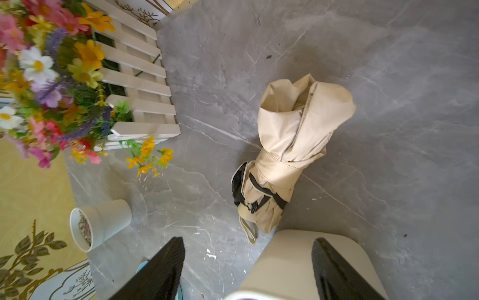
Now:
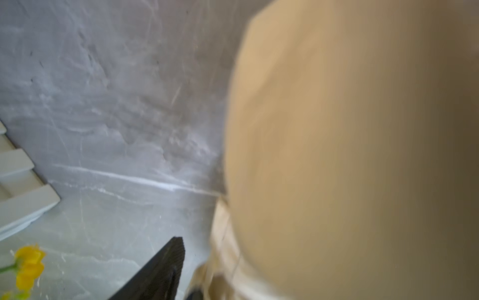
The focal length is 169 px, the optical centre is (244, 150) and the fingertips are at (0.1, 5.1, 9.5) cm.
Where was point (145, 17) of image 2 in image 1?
[250, 65]
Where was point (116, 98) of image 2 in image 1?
[226, 92]
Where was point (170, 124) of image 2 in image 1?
[246, 108]
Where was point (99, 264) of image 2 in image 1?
[184, 173]
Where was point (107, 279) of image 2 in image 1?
[184, 183]
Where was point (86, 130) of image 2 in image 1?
[207, 103]
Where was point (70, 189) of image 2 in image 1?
[187, 129]
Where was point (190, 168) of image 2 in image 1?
[248, 130]
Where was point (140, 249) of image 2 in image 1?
[209, 168]
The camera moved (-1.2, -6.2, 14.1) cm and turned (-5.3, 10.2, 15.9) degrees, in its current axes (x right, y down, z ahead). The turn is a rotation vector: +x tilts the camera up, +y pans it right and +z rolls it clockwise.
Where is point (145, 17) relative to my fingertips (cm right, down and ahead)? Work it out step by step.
Match in image 1: (250, 65)
Lens distortion: small, but non-square pixels can throw off triangulation
Estimated depth ≈ 10.5 cm
Right of the camera ≈ -6.2 cm
Down from the camera ≈ -7.7 cm
Offset = (right, down, depth) - fingertips = (-6.2, -7.7, 10.5) - (0.1, 5.1, 9.5) = (-6.3, -12.8, 1.0) cm
If I closed now, would that point be between the fingertips? no
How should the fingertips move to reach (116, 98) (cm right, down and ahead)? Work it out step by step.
Match in image 1: (226, 92)
Lens distortion: small
Without the rotation = (226, 92) rotated by (5.3, -10.2, -15.9) degrees = (175, 83)
Parallax in x = 175 - 116 = 59 px
Pixels from centre = 175 - 244 = -69 px
Depth = (focal length × move right - pixels from centre × move ahead) / parallax = (169 × (-1.2) - (-69) × 14.1) / 59 = (-202.8 - (-972.9)) / 59 = 770.1 / 59 = 13.1 cm
Right of the camera ≈ -10.0 cm
Down from the camera ≈ -3.8 cm
Offset = (right, down, depth) - fingertips = (-10.0, -3.8, 13.1) - (0.1, 5.1, 9.5) = (-10.1, -8.9, 3.6) cm
If I closed now, would that point be between the fingertips? no
